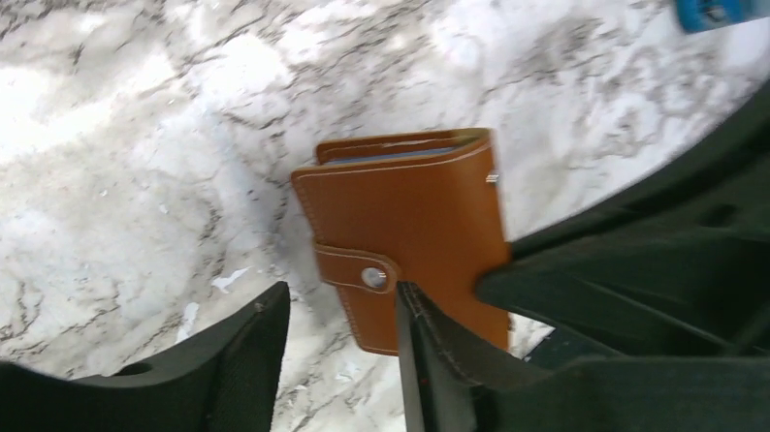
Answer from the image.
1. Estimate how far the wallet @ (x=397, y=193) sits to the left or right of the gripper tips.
Right 2.0 cm.
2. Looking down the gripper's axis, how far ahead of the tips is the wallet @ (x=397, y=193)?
Roughly 2.9 cm.
